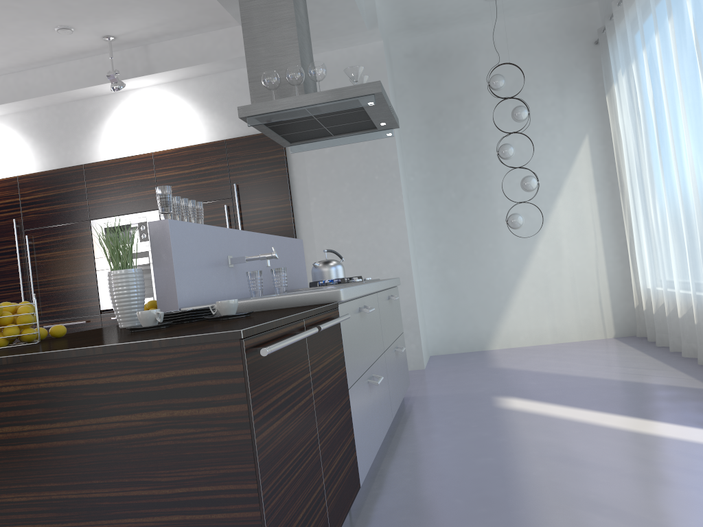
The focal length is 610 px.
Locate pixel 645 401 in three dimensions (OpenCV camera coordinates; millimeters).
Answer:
(1751, 824, 3625)

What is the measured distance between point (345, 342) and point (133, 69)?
15.4 feet

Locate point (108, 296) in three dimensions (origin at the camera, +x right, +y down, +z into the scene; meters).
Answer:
(-2.54, 0.35, 6.38)

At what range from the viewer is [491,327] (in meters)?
6.55

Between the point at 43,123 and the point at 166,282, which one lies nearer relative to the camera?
the point at 166,282

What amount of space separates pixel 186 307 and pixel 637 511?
1.92 metres

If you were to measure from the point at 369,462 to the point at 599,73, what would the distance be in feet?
17.3

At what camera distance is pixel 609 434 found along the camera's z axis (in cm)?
308

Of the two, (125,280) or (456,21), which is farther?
(456,21)

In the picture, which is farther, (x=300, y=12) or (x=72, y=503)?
(x=300, y=12)

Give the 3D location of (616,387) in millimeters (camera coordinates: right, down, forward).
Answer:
(1779, 833, 4092)

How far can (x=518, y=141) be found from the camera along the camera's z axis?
256 inches

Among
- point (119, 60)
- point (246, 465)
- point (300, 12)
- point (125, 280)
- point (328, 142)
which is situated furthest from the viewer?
point (119, 60)

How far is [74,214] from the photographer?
646cm

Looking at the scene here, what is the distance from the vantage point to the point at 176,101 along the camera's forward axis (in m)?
6.31

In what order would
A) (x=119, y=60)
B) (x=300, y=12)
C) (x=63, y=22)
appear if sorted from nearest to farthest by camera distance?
1. (x=300, y=12)
2. (x=63, y=22)
3. (x=119, y=60)

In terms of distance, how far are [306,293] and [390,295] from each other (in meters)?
1.69

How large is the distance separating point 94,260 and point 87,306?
49 centimetres

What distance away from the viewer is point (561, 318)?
6.42m

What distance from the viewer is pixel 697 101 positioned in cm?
402

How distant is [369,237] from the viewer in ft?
19.4

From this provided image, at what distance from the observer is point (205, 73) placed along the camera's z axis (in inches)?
243

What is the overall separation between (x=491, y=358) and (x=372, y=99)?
10.7 ft
